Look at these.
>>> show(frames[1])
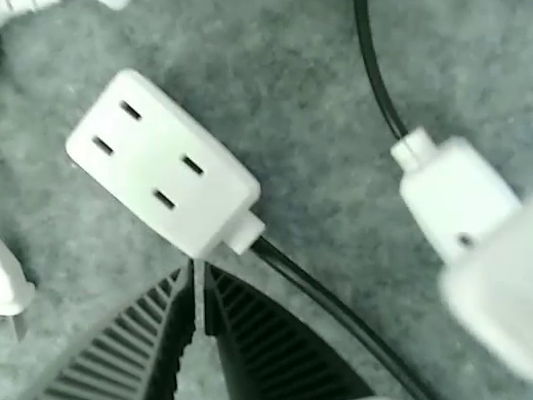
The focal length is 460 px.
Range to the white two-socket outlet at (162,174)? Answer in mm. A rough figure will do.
113 mm
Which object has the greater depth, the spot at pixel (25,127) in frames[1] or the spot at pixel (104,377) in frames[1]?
the spot at pixel (25,127) in frames[1]
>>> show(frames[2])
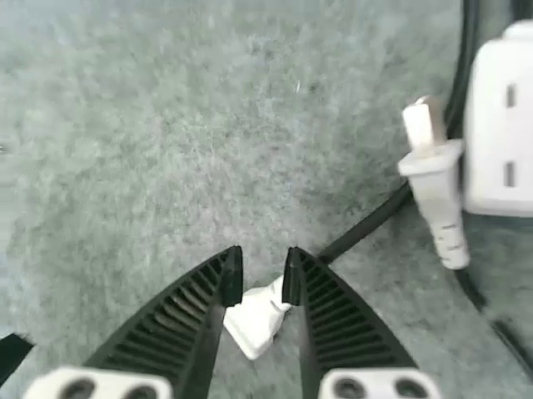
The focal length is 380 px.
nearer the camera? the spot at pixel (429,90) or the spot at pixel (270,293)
the spot at pixel (429,90)
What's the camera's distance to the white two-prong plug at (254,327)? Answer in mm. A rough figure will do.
155 mm
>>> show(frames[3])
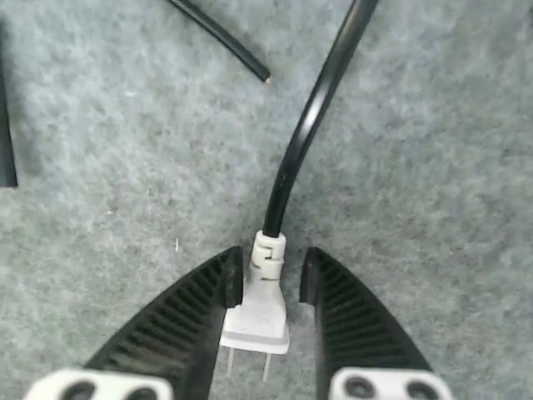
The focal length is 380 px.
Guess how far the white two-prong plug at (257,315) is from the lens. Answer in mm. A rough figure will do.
125 mm
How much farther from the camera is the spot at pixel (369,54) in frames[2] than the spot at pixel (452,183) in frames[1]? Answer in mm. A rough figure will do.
23 mm
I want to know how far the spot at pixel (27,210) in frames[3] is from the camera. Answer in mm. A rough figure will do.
118 mm
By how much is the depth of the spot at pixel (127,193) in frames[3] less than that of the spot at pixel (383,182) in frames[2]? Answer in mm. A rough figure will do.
21 mm
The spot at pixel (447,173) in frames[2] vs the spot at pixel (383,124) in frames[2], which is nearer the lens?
the spot at pixel (447,173) in frames[2]
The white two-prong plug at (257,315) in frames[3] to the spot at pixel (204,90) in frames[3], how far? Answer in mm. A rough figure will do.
73 mm
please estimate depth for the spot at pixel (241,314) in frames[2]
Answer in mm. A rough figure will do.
157 mm
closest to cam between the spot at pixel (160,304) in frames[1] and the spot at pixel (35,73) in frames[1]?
the spot at pixel (160,304) in frames[1]
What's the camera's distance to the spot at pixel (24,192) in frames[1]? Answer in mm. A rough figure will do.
131 mm
